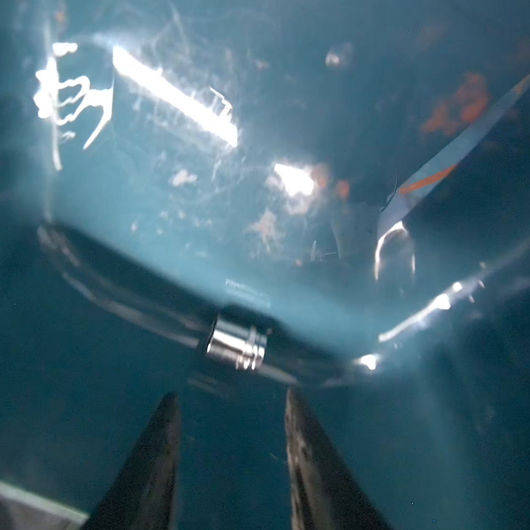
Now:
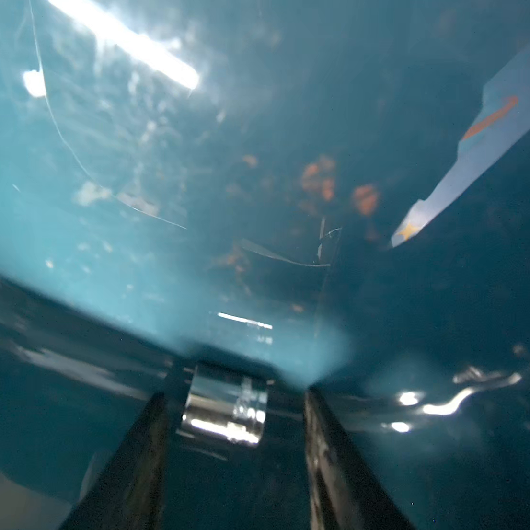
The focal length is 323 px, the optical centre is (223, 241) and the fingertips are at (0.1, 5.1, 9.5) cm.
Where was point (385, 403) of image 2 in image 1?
[348, 364]
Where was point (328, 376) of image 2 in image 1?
[309, 330]
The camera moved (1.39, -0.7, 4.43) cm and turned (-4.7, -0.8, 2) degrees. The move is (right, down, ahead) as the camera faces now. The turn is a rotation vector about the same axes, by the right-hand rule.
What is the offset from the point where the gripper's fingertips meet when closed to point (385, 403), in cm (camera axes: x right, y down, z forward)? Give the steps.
Same point in image 1: (348, 364)
Lens distortion: small
With the camera's turn undone = (348, 364) rotated by (4.7, 0.8, -2) degrees = (353, 331)
Shift in y = 331 - 403 = -72 px
Pixels from centre = 331 - 241 = 90 px
Depth = (focal length · move down - pixels from centre · move ahead) / shift = (323 · (-0.7) - 90 · 4.43) / (-72) = (-226.1 - 398.7) / (-72) = -624.8 / (-72) = 8.7 cm
Right of the camera ≈ 4.4 cm
Down from the camera ≈ 4.1 cm
From the fingertips = (right, down, depth) - fingertips = (4.4, 4.1, 8.7) - (0.1, 5.1, 9.5) = (4.3, -1.0, -0.8) cm
Is that point where the fingertips would close? maybe
